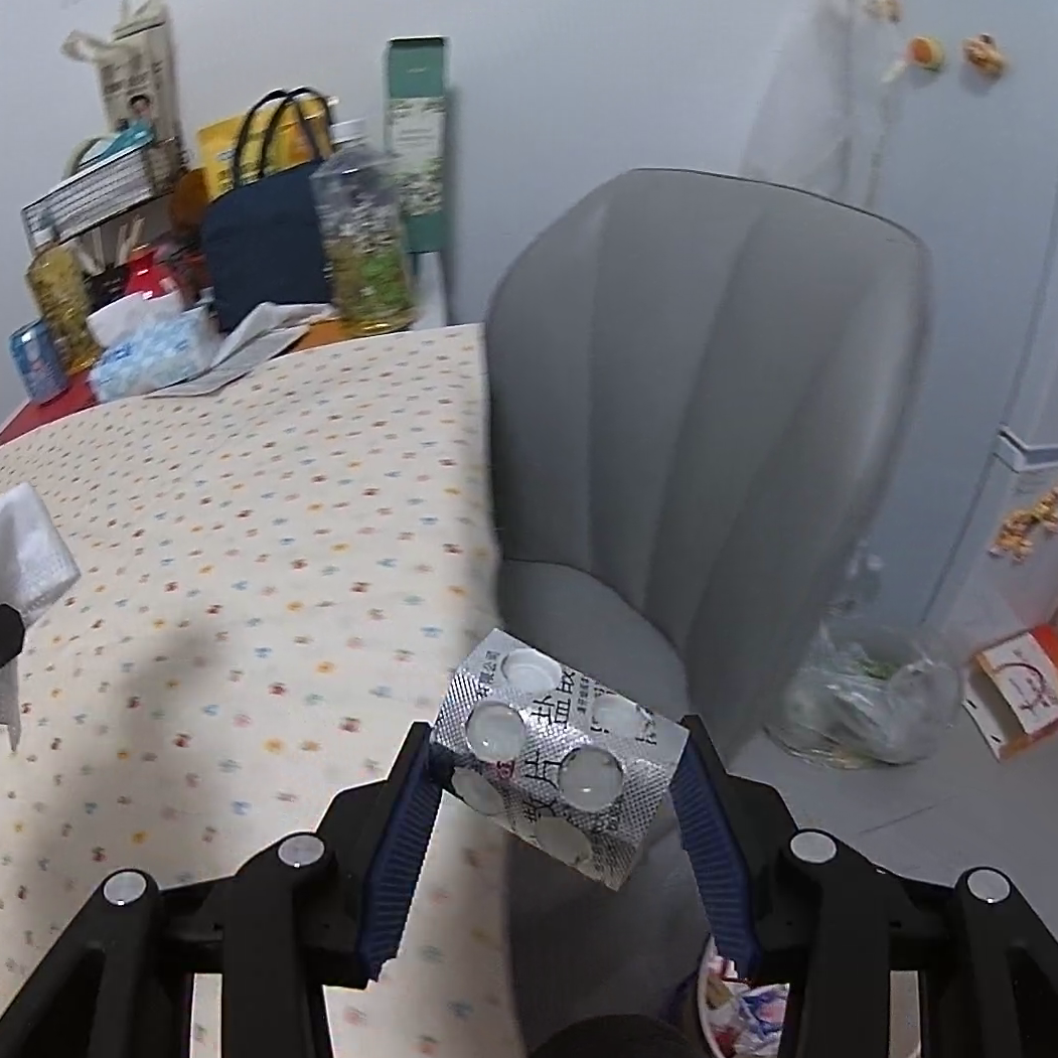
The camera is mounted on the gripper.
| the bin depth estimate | 57.1 centimetres |
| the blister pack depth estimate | 10.7 centimetres |
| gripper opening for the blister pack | 4.5 centimetres |
